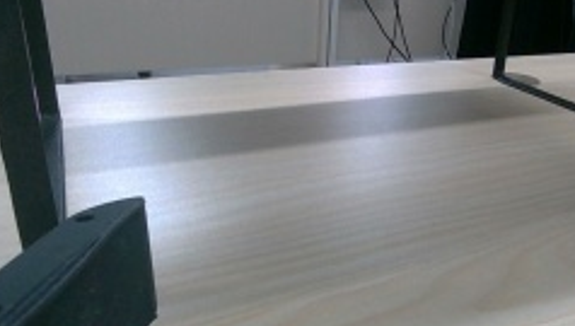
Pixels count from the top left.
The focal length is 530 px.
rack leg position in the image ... 15,71
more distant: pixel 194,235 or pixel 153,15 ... pixel 153,15
